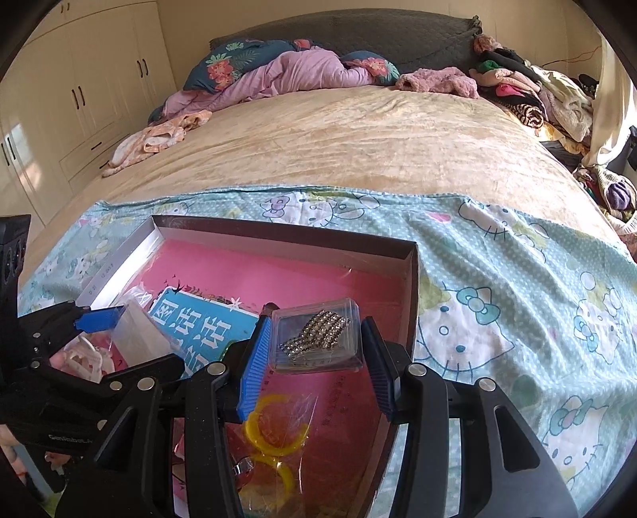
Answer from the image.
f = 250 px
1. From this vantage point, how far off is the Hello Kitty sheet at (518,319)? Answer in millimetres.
Close to 138 millimetres.
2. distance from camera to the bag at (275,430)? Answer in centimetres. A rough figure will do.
Depth: 11 centimetres.
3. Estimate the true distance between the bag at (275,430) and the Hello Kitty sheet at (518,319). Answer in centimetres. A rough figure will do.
Best guess: 19 centimetres.
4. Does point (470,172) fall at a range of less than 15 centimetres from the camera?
No
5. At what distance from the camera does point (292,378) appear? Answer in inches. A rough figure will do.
Roughly 6 inches.
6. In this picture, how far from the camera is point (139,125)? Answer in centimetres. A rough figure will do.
That's 167 centimetres.
